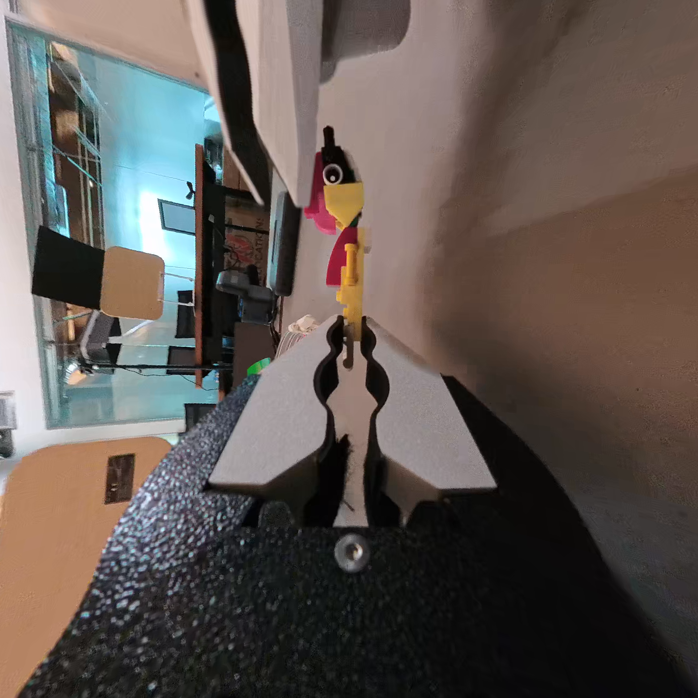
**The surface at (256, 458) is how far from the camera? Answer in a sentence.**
From the viewpoint of this photo, the surface at (256, 458) is 2.7 inches away.

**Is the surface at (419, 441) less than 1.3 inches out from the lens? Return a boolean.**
false

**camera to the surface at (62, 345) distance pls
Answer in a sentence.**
The range from the camera to the surface at (62, 345) is 128.8 inches.

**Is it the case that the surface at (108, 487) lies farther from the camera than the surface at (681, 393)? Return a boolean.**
true

